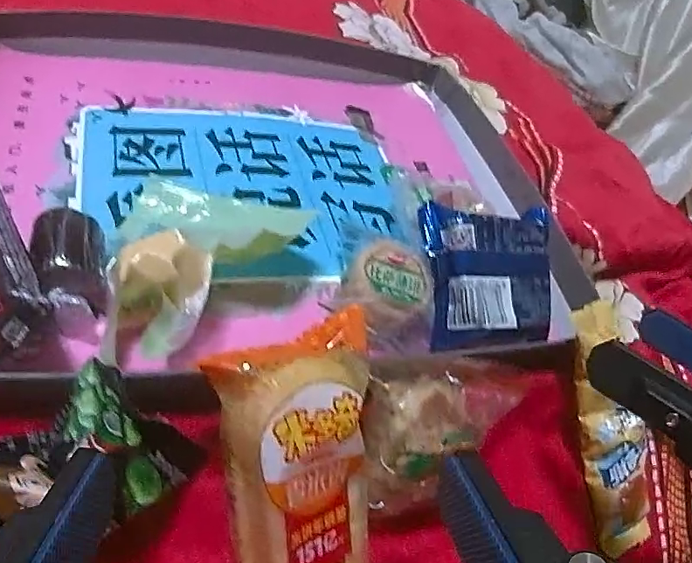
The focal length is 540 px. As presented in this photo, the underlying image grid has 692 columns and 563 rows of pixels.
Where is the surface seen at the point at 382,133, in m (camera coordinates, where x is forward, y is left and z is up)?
(0.324, -0.023, 0.091)

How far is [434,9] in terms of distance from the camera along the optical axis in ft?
1.90

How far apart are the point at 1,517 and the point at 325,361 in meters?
0.10

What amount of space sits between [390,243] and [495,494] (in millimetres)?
137

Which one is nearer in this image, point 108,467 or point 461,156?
point 108,467

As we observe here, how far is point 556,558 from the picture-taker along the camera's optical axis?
0.256 feet

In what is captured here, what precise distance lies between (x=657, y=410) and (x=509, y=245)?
99 millimetres

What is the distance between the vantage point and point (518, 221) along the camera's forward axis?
0.762 feet

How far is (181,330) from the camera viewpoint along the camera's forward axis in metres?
0.17

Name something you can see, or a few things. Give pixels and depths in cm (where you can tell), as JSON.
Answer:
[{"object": "blue packet", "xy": [486, 276], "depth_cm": 22.0}, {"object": "grey-rimmed box", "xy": [154, 31], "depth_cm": 27.9}, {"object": "clear-wrapped pastry", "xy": [416, 425]}, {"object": "green-black bag", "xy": [110, 442]}, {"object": "orange packet", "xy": [307, 486], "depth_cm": 13.1}]

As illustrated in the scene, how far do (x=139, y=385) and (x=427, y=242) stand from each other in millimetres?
132

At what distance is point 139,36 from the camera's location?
27.7cm

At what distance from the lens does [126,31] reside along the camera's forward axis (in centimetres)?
27.2

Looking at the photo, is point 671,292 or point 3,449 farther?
point 671,292

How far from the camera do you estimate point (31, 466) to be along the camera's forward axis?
115mm

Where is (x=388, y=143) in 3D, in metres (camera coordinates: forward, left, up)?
(0.320, -0.027, 0.083)

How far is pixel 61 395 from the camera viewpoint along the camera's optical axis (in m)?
0.13

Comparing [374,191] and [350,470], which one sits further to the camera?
[374,191]
